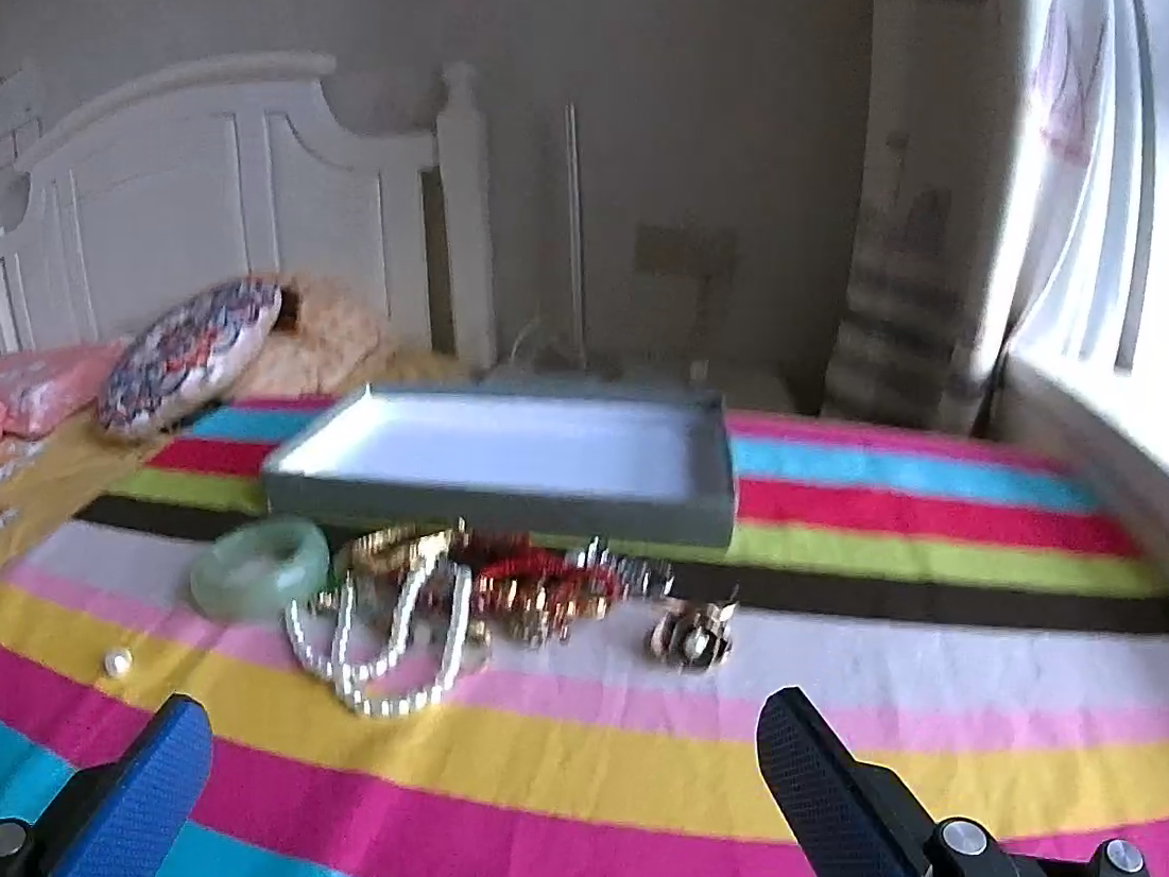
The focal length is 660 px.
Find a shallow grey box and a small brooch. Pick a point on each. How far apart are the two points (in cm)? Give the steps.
Shallow grey box: pixel (692, 517), depth ~ 33.6 cm
Small brooch: pixel (692, 634), depth ~ 26.1 cm
Offset in the image plane ~ 5.4 cm
Depth offset = 33.6 - 26.1 = 7.5 cm
Distance = sqrt(offset in the image plane**2 + depth offset**2) = sqrt(5.4**2 + 7.5**2) = 9.2 cm
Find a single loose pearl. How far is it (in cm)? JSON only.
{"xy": [117, 661], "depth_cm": 27.8}
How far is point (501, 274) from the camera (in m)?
1.13
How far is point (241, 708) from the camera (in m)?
0.26
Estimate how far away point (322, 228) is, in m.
1.16
